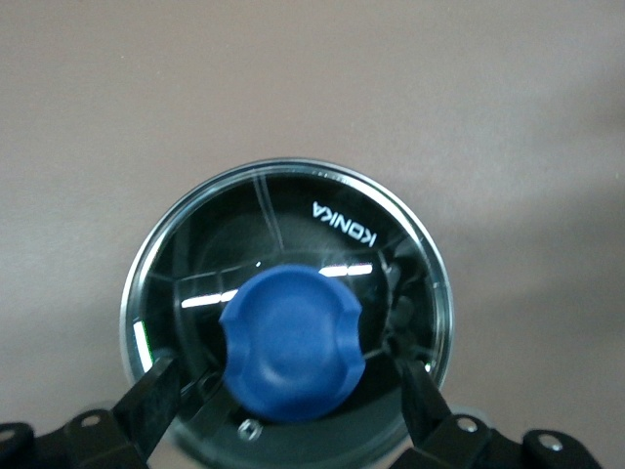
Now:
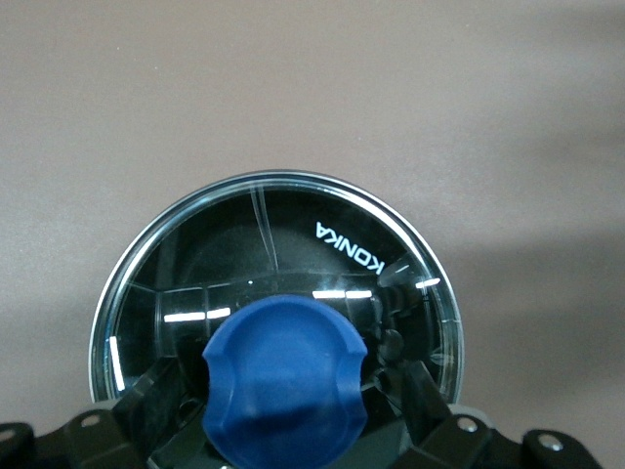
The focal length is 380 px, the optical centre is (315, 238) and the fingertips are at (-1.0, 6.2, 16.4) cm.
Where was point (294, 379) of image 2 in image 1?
[300, 336]
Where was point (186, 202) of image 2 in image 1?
[195, 193]
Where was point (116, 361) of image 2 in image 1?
[144, 341]
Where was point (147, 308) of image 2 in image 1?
[167, 295]
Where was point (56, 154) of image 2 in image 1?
[73, 159]
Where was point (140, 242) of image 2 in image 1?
[157, 232]
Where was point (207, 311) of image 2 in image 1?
[221, 293]
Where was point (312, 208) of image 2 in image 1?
[309, 191]
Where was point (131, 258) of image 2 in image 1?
[149, 249]
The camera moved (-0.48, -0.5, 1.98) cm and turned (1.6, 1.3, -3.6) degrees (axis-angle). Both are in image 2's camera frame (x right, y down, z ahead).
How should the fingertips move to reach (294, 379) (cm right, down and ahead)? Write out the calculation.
Match in image 1: (300, 336)
Lens distortion: small
Corrected for the turn = (300, 336) rotated by (-1.6, -1.3, 3.6) degrees = (285, 346)
Shift in y = 346 - 379 = -33 px
Pixels from centre = 346 - 238 = 108 px
Depth = (focal length × move down - pixels from centre × move ahead) / shift = (380 × (-0.5) - 108 × 1.98) / (-33) = (-190 - 213.84) / (-33) = -403.84 / (-33) = 12.2 cm
Right of the camera = (x - centre x) × depth / focal length = (294 - 315) × 12.2 / 380 = -0.7 cm
Down from the camera = (y - centre y) × depth / focal length = (379 - 238) × 12.2 / 380 = 4.5 cm
From the fingertips = (right, down, depth) - fingertips = (-0.7, 4.5, 12.2) - (-1.0, 6.2, 16.4) = (0.3, -1.7, -4.2) cm
Is that point where the fingertips would close? no
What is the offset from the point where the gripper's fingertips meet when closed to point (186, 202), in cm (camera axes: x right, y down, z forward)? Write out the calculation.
Match in image 1: (195, 193)
Lens distortion: small
Corrected for the turn = (195, 193) rotated by (-1.6, -1.3, 3.6) degrees = (189, 196)
Shift in y = 196 - 202 = -6 px, too small to triangulate
Estimated depth ≈ 17.9 cm
Right of the camera = (x - centre x) × depth / focal length = (186 - 315) × 17.9 / 380 = -6.1 cm
Down from the camera = (y - centre y) × depth / focal length = (202 - 238) × 17.9 / 380 = -1.7 cm
From the fingertips = (right, down, depth) - fingertips = (-6.1, -1.7, 17.9) - (-1.0, 6.2, 16.4) = (-5.1, -7.9, 1.5) cm
Is that point where the fingertips would close? no
